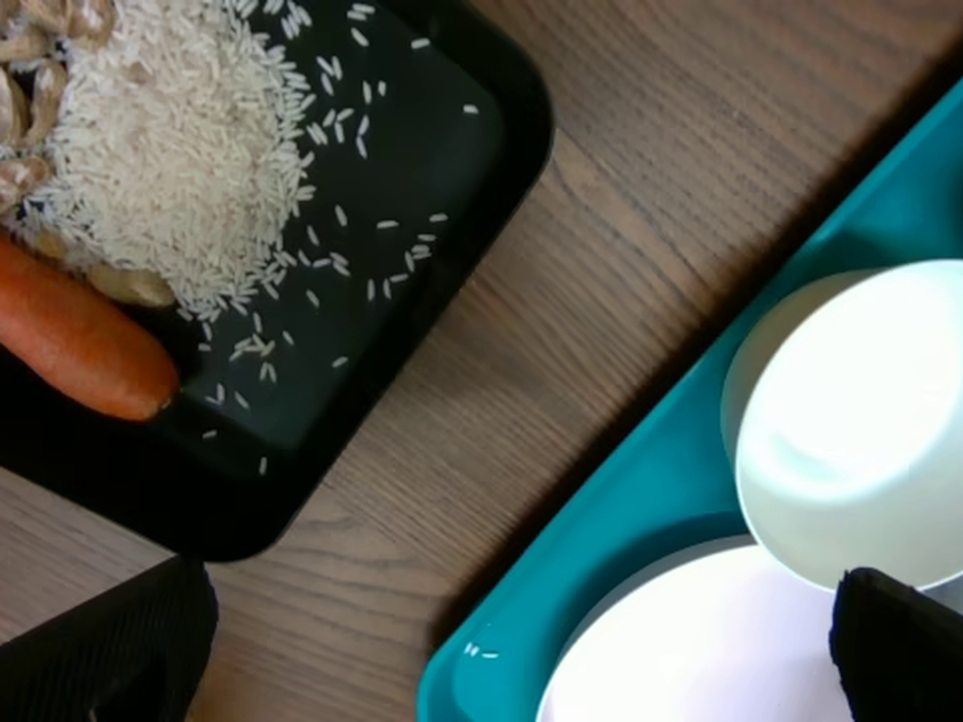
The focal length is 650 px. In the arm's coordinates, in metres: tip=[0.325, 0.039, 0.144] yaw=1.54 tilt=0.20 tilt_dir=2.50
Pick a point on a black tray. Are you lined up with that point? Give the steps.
Black tray: pixel (424, 181)
Going straight down, the gripper lands at: (475, 335)
Offset right in the picture: about -0.017 m
Offset up in the picture: about 0.055 m
Picture right, in the arm's axes = (cos(yaw), sin(yaw)) = (cos(1.54), sin(1.54)) = (0.031, 1.000)
Picture up, in the arm's axes = (-sin(yaw), cos(yaw)) = (-1.000, 0.031)
Move = offset right * picture right + offset up * picture up = -0.017 * (0.031, 1.000) + 0.055 * (-1.000, 0.031) = (-0.056, -0.015) m
New position = tip + move = (0.325, 0.039) + (-0.056, -0.015) = (0.269, 0.024) m
Length of the move = sqrt((-0.056)^2 + (-0.015)^2) = 0.058 m
Lined up (within 0.02 m)? 0.058 >= 0.02, so no
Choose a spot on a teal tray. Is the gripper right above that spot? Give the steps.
Teal tray: pixel (685, 460)
Going straight down, the gripper lands at: (475, 335)
Offset right in the picture: about 0.083 m
Offset up in the picture: about -0.052 m
Picture right, in the arm's axes = (cos(yaw), sin(yaw)) = (cos(1.54), sin(1.54)) = (0.031, 1.000)
Picture up, in the arm's axes = (-sin(yaw), cos(yaw)) = (-1.000, 0.031)
Move = offset right * picture right + offset up * picture up = 0.083 * (0.031, 1.000) + (-0.052) * (-1.000, 0.031) = (0.055, 0.081) m
New position = tip + move = (0.325, 0.039) + (0.055, 0.081) = (0.380, 0.120) m
Length of the move = sqrt(0.055^2 + 0.081^2) = 0.098 m
Lined up (within 0.02 m)? 0.098 >= 0.02, so no
